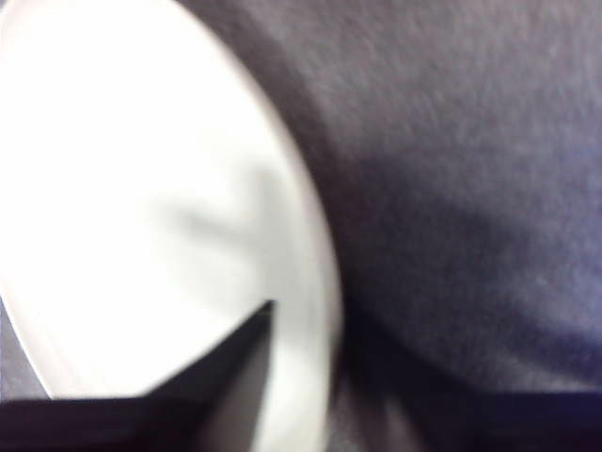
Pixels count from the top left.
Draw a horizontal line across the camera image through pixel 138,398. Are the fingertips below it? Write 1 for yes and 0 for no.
0.
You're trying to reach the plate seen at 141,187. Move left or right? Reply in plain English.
Relative to the gripper, the plate seen at 141,187 is on the left.
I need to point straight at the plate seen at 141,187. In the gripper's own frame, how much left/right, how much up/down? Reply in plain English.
The in-plane displacement from the gripper axis to the plate seen at 141,187 amounts to 6.4 centimetres to the left and 2.8 centimetres up.
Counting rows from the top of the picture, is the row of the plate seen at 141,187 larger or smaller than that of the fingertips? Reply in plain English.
The row number is smaller for the plate seen at 141,187.
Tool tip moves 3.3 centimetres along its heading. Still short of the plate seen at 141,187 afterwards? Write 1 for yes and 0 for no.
1
